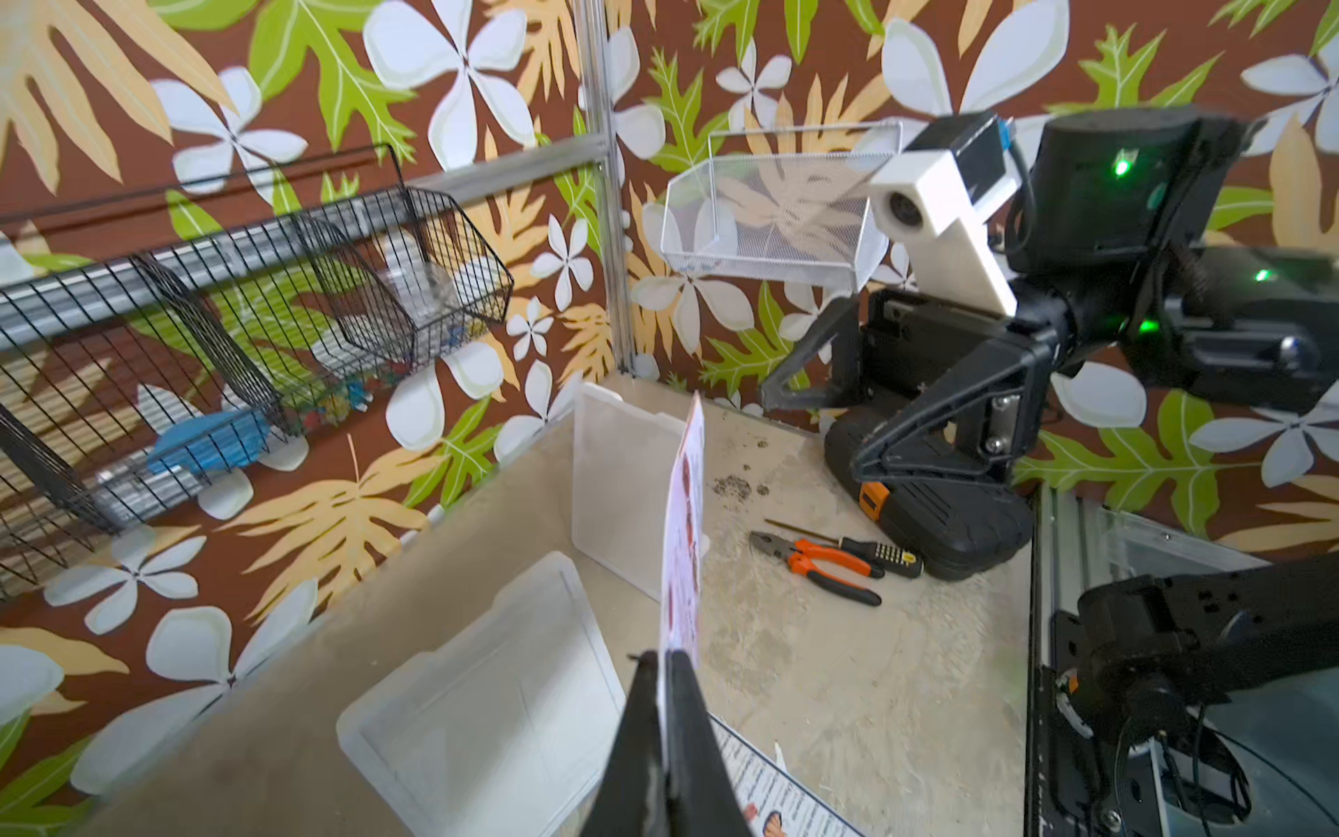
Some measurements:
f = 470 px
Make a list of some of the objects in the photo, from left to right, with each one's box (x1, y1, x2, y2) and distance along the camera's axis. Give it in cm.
1. blue plastic package: [147, 410, 271, 475]; 35.2 cm
2. clear plastic container: [337, 552, 625, 837]; 34.8 cm
3. clear plastic container: [571, 384, 685, 602]; 52.8 cm
4. white wire basket: [660, 120, 904, 293]; 66.8 cm
5. orange-handled pliers: [750, 531, 882, 606]; 58.3 cm
6. screwdriver: [765, 519, 923, 578]; 56.5 cm

